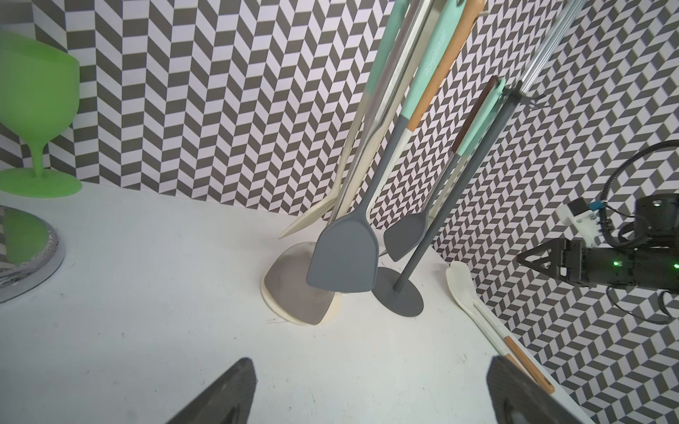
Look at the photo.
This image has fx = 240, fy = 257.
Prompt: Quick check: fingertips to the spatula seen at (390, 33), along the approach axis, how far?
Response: ~23.2 cm

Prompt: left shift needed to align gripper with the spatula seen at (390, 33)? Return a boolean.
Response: False

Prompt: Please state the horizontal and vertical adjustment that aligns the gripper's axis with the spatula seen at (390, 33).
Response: Right: 3.1 cm; up: 14.4 cm

